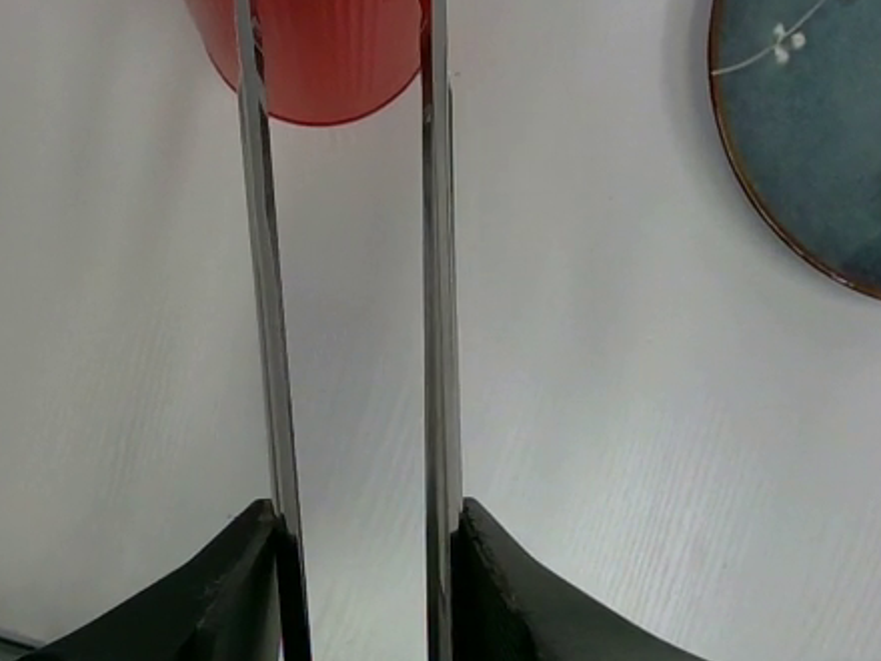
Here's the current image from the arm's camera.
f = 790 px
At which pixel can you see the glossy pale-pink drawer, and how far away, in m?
can't see any glossy pale-pink drawer

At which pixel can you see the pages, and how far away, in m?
not found

